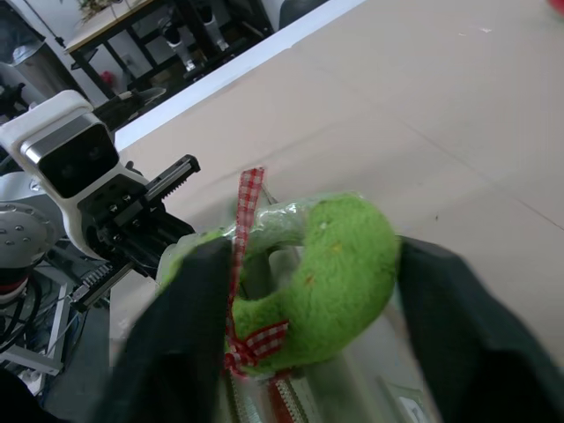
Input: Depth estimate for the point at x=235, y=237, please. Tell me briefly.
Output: The camera is 10.5 cm from the point at x=235, y=237.
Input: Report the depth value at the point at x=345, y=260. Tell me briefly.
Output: The camera is 8.7 cm from the point at x=345, y=260.
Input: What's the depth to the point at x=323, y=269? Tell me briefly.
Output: It's 8.9 cm away.
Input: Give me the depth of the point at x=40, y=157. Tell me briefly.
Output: About 17.2 cm from the camera.
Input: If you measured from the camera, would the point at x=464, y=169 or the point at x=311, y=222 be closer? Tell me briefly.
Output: The point at x=311, y=222 sits closer.
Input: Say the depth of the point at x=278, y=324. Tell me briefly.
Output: The point at x=278, y=324 sits about 9.4 cm away.
